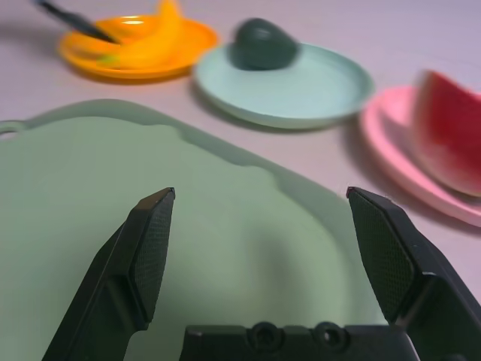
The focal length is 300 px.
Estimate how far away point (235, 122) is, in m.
0.294
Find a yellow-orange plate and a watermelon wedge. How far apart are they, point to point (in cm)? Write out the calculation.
Yellow-orange plate: pixel (83, 50), depth ≈ 36.8 cm
Watermelon wedge: pixel (445, 131), depth ≈ 22.7 cm
Difference in the image plane ≈ 37.6 cm
Depth difference = 36.8 - 22.7 = 14.1 cm
Straight-line distance = √(difference in the image plane² + depth difference²) = √(37.6² + 14.1²) = 40.2 cm
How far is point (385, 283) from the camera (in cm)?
9.2
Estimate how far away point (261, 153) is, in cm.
26.0
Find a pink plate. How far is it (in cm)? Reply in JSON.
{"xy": [385, 118], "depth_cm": 28.8}
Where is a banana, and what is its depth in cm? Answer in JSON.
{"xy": [151, 50], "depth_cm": 35.8}
